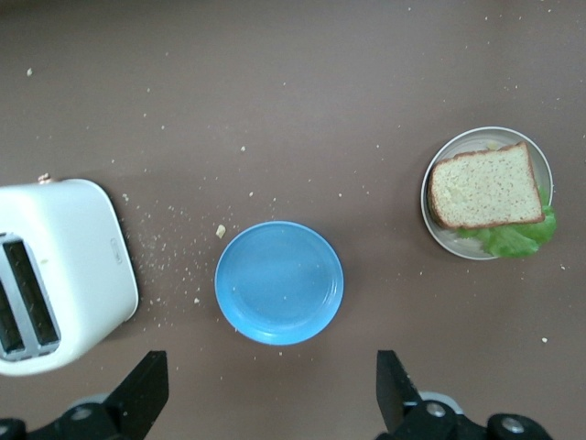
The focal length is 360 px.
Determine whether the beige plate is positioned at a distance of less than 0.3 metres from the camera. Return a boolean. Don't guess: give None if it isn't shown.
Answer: false
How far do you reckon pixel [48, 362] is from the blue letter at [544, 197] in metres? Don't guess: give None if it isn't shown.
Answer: None
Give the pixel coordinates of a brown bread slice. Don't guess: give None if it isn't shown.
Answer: [482, 187]
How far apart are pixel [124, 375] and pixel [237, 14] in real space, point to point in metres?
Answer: 0.600
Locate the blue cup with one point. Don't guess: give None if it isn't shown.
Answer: None
